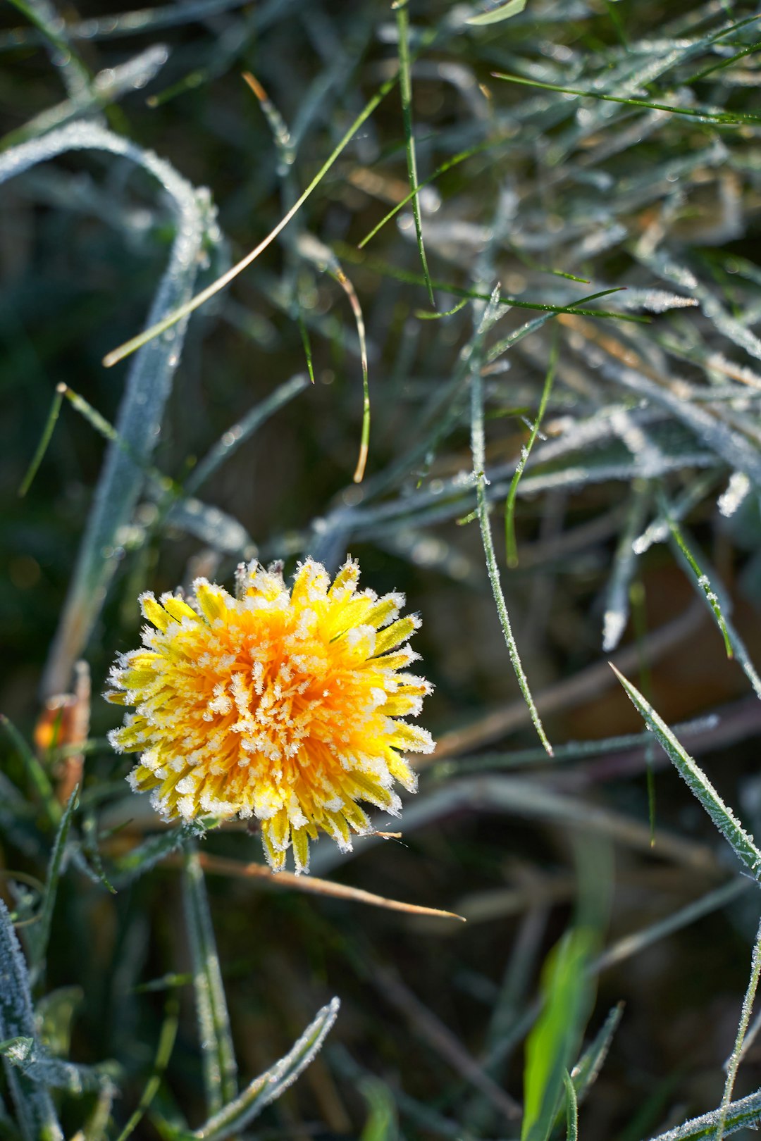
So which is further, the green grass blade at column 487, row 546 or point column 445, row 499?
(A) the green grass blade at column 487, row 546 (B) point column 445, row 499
B
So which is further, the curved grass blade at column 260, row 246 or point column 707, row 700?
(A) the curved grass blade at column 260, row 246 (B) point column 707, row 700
B
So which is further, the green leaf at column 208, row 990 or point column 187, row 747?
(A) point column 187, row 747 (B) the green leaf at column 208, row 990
B
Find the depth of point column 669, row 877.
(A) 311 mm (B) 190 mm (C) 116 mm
B
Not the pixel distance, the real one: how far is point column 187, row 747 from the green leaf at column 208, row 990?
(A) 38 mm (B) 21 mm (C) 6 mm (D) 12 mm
A
